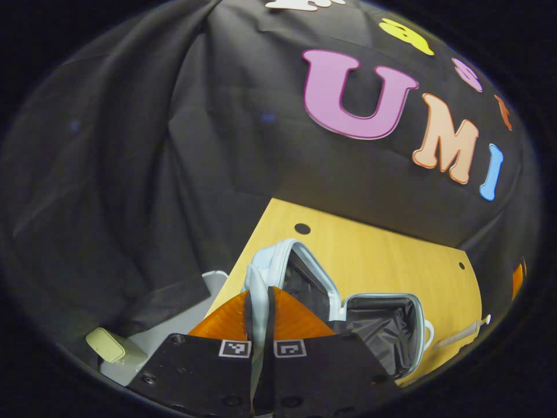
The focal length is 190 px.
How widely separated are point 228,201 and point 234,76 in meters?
0.526

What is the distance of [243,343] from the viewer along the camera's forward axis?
0.062 meters

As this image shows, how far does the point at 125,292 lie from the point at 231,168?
0.717 meters

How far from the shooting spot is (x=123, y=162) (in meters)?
0.360

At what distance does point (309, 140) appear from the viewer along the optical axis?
20.21 inches

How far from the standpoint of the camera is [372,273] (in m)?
0.469

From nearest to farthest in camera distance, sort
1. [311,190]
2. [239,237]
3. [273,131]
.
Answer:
[273,131] < [311,190] < [239,237]

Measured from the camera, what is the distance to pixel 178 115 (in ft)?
1.507

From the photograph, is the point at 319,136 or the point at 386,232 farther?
the point at 386,232

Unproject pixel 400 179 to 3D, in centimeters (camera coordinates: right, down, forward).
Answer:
(41.0, -11.4, 51.7)

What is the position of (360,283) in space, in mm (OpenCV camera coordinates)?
(228, 227, 434)

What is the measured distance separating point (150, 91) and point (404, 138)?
74.3cm

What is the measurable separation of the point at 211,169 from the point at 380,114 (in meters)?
0.595

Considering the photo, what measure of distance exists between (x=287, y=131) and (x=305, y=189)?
0.237 meters

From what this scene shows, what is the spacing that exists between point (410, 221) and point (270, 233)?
0.565m

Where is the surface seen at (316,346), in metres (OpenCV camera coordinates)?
(0.019, 0.069, 0.060)

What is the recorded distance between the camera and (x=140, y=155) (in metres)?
0.407

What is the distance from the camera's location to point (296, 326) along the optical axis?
83mm

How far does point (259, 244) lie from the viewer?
500 mm

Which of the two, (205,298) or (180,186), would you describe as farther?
(205,298)

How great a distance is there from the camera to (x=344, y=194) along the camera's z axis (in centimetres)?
61.8

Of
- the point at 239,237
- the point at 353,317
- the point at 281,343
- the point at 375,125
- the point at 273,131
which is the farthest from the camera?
the point at 239,237

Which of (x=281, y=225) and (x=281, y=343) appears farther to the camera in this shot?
(x=281, y=225)
